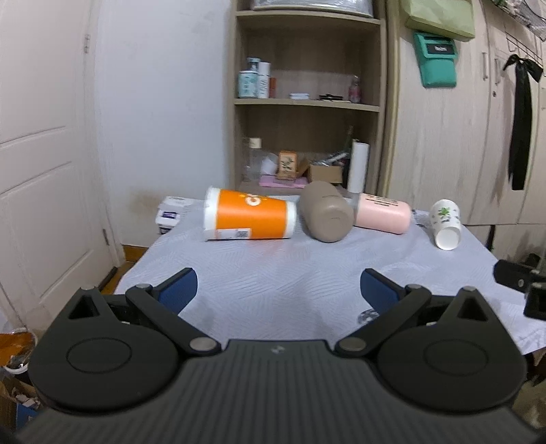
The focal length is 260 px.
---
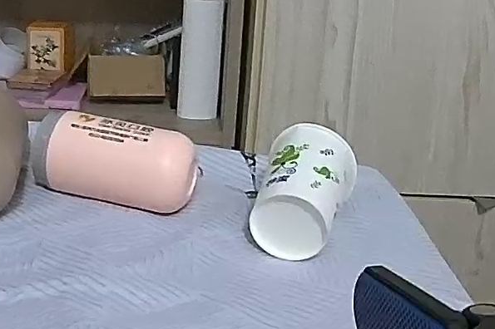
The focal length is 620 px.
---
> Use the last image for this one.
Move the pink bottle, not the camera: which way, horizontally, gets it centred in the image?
right
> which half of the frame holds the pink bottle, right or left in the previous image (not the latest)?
right
